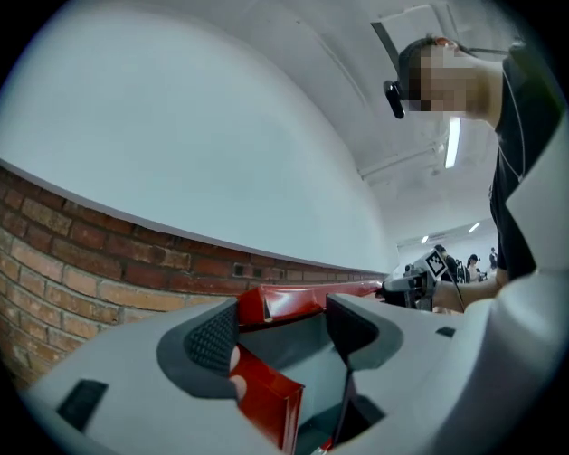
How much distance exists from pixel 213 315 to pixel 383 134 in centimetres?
249.4

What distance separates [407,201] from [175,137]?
164.53 inches

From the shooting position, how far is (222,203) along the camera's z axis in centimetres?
30.3

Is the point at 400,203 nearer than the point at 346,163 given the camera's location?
No

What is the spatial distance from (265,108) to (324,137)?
692 mm

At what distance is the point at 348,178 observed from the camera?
123.5cm

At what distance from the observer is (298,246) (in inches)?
18.25

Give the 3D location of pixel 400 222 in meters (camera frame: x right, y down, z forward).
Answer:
(2.831, -0.138, 2.758)

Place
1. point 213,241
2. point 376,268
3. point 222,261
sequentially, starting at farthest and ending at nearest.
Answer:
point 376,268
point 222,261
point 213,241

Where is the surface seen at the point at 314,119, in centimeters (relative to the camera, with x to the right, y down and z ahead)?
(26.2, -94.3, 100.0)

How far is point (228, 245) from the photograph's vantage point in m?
0.323

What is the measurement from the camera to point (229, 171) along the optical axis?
0.334 meters

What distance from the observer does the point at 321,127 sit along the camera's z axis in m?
1.080

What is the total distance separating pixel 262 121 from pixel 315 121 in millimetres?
794

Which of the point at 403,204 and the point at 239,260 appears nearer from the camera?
the point at 239,260

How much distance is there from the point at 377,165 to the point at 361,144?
398 mm

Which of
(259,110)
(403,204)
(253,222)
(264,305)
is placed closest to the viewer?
(264,305)

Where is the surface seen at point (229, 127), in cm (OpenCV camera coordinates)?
(-17.6, -32.2, 36.1)

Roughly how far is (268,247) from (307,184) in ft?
1.223

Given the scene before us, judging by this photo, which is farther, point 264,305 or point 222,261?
point 222,261

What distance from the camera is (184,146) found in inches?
10.03

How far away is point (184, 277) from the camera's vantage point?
0.315 m

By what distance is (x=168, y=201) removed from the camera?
220 millimetres
